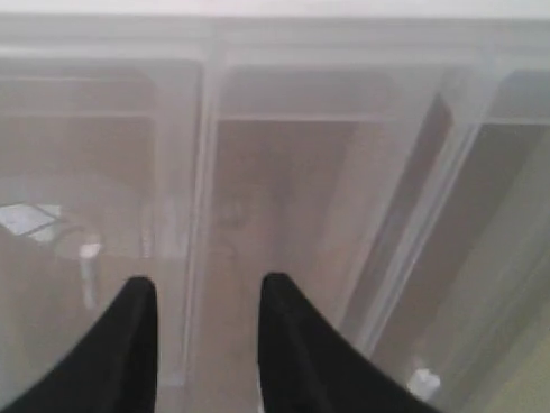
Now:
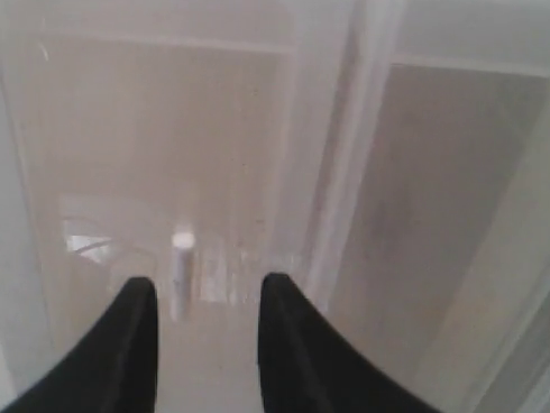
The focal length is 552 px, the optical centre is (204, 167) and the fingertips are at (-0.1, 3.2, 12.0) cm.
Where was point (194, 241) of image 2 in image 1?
[99, 247]
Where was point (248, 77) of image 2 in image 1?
[128, 133]
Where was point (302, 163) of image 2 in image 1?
[175, 186]
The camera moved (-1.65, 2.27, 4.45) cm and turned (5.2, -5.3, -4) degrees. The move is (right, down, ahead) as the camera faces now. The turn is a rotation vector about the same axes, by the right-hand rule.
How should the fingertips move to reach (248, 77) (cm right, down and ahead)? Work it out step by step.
In image 1: (128, 133)
Lens distortion: small
Without the rotation = (128, 133) rotated by (-5.2, 5.3, 4) degrees = (180, 180)
Shift in y = 180 - 77 = 103 px
Pixels from centre = 180 - 167 = 13 px
Depth = (focal length · move down - pixels from centre · move ahead) / shift = (552 · 2.27 - 13 · 4.45) / 103 = (1253.04 - 57.85) / 103 = 1195.19 / 103 = 11.6 cm
Right of the camera = (x - centre x) · depth / focal length = (248 - 204) · 11.6 / 552 = 0.9 cm
Down from the camera = (y - centre y) · depth / focal length = (77 - 167) · 11.6 / 552 = -1.9 cm
Offset = (right, down, depth) - fingertips = (0.9, -1.9, 11.6) - (-0.1, 3.2, 12.0) = (1.0, -5.1, -0.4) cm
Would closing now pinch that exact spot? no
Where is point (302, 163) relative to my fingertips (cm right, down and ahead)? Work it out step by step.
In image 1: (175, 186)
Lens distortion: small
Without the rotation = (175, 186) rotated by (-5.2, 5.3, 4) degrees = (223, 236)
Shift in x = 223 - 302 = -79 px
Pixels from centre = 223 - 204 = 19 px
Depth = (focal length · move right - pixels from centre · move ahead) / shift = (552 · (-1.65) - 19 · 4.45) / (-79) = (-910.8 - 84.55) / (-79) = -995.35 / (-79) = 12.6 cm
Right of the camera = (x - centre x) · depth / focal length = (302 - 204) · 12.6 / 552 = 2.2 cm
Down from the camera = (y - centre y) · depth / focal length = (163 - 167) · 12.6 / 552 = -0.1 cm
Offset = (right, down, depth) - fingertips = (2.2, -0.1, 12.6) - (-0.1, 3.2, 12.0) = (2.3, -3.3, 0.6) cm
Would closing now pinch that exact spot? no
